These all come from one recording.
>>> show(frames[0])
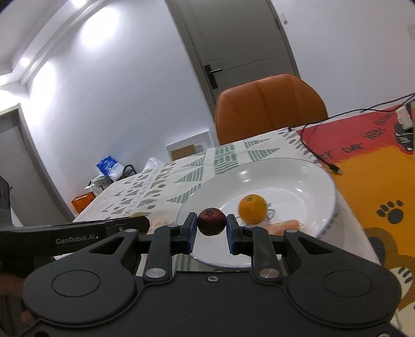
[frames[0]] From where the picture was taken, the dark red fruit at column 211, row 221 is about 12.5 centimetres away.
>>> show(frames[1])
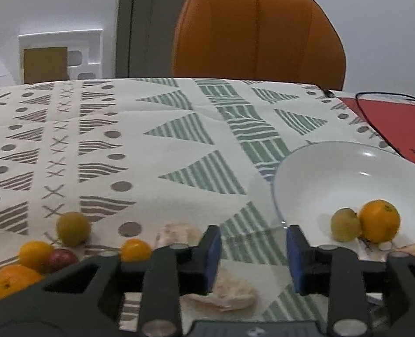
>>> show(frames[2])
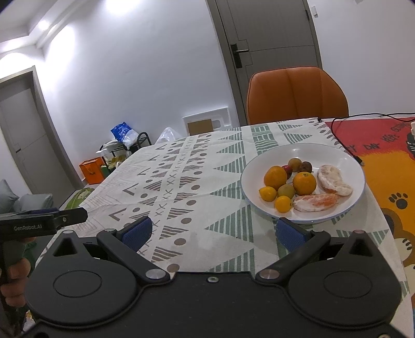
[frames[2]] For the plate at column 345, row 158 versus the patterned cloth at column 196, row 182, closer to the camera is the plate.
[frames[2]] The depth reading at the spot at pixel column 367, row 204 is 22.2 centimetres.
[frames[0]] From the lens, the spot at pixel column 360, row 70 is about 62.3 centimetres away.
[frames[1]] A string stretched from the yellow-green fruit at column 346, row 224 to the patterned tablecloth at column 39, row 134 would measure 33.6 centimetres.
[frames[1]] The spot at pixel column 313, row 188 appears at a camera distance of 29.3 centimetres.
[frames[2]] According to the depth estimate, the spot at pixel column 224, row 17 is 130.6 centimetres from the camera.
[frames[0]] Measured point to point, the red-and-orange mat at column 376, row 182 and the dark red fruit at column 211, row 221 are 26.2 centimetres apart.
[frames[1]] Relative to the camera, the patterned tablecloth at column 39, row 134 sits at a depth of 34.5 centimetres.
